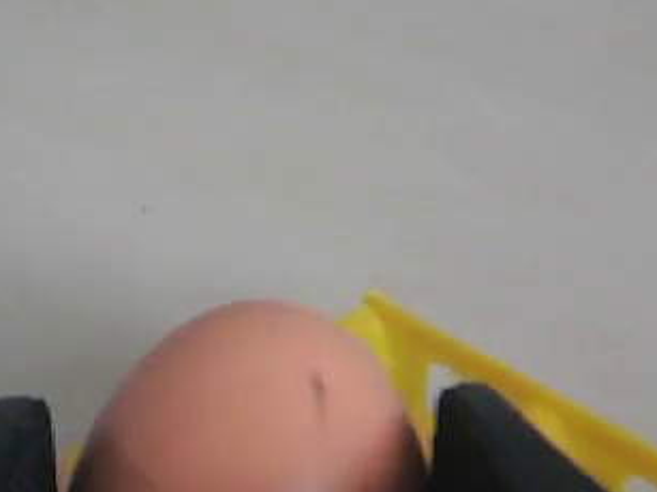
How much larger is the depth of the spot at pixel <60, 56> than that of the spot at pixel <93, 279>? Use centimetres. Return JSON. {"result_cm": 10.0}
Camera-to-spot at pixel <75, 304> range? Use centimetres. Return JSON. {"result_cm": 31.2}
What's the straight distance from the spot at pixel <60, 56> over to the spot at pixel <75, 304>? Use centimetres. Return JSON. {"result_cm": 14.7}
what depth is the spot at pixel <544, 277> at
Use centimetres. Return JSON. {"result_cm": 29.6}
I want to know how far the spot at pixel <230, 433> is from the camera. Use centimetres. Return JSON. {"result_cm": 10.8}
Range to the spot at pixel <165, 133>? Use centimetres. Return JSON. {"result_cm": 36.9}
In this image, is the spot at pixel <499, 202> over 20 cm away from the camera? Return JSON. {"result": true}
